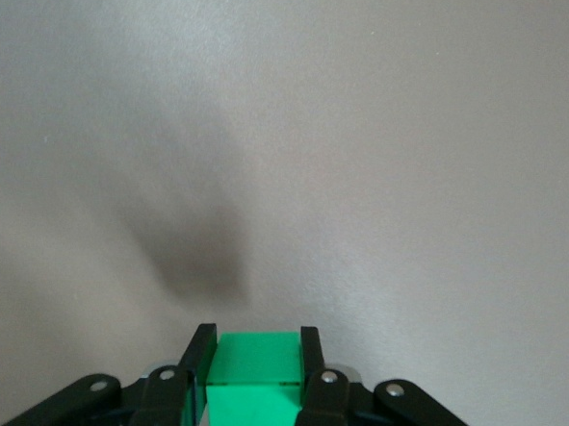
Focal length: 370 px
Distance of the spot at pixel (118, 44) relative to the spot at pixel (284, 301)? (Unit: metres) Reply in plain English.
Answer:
In the real scene, the spot at pixel (284, 301) and the spot at pixel (118, 44) are separated by 0.156 m, point to point.
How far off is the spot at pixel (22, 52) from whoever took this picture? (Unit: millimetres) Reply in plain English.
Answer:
The spot at pixel (22, 52) lies at roughly 174 mm from the camera.
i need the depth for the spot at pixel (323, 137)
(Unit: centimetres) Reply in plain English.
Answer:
In this image, the depth of the spot at pixel (323, 137) is roughly 19.8 cm.
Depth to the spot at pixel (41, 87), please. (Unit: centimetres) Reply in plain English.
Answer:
The camera sees the spot at pixel (41, 87) at a depth of 17.7 cm.
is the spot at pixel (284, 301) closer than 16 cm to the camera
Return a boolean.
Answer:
false
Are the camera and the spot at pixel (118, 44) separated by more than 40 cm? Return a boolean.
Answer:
false
